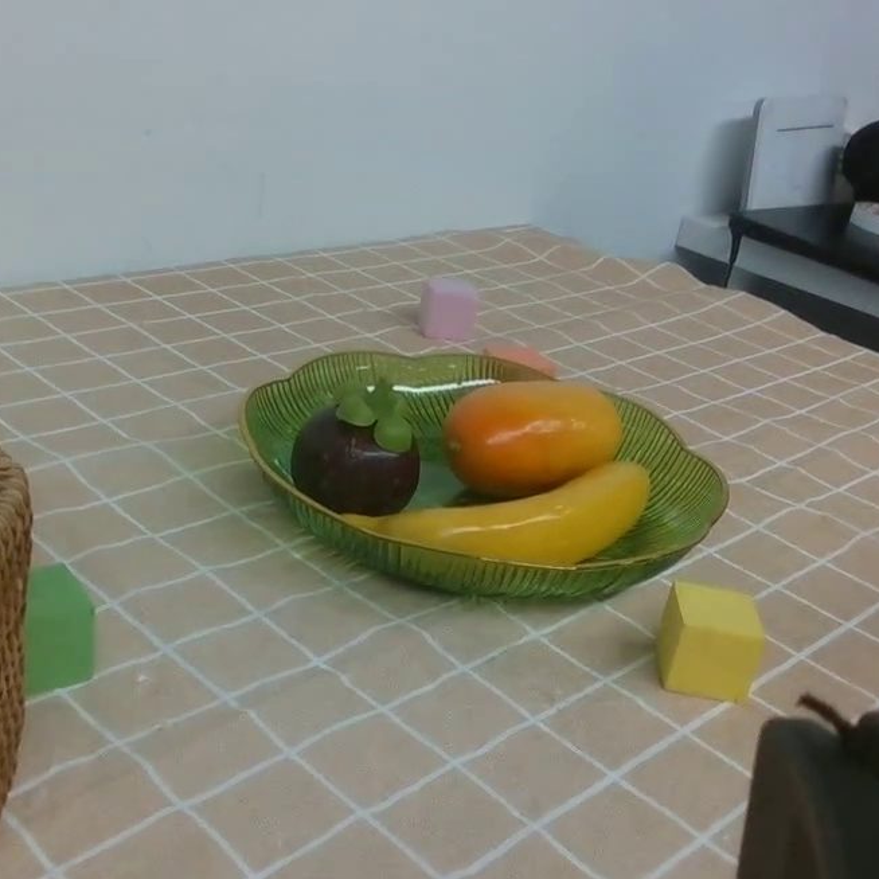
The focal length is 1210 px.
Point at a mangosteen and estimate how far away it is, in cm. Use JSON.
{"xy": [352, 452], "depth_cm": 57.5}
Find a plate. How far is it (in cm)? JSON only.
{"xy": [430, 378], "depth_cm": 71.6}
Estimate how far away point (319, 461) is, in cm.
58.3
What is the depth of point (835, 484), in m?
0.735
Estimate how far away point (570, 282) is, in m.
1.047
